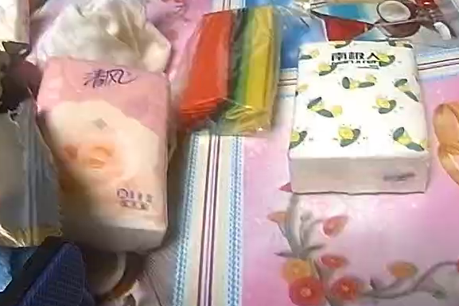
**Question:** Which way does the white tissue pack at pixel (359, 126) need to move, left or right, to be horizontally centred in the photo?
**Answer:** left

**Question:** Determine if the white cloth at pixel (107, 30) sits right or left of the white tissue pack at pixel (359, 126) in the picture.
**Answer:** left

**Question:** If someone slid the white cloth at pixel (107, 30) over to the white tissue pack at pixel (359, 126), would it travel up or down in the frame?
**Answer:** down

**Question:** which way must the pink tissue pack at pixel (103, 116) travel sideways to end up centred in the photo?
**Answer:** right

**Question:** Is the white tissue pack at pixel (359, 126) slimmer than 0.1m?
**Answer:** yes

